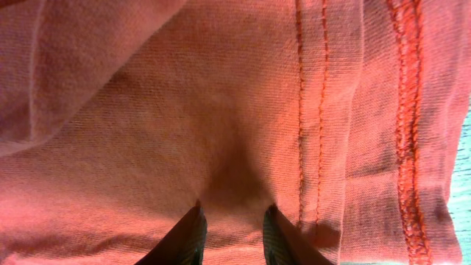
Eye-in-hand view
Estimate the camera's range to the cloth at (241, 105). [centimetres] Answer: roughly 8.1 cm
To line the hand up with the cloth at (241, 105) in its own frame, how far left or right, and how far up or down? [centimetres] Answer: 0.3 cm right / 4.6 cm up
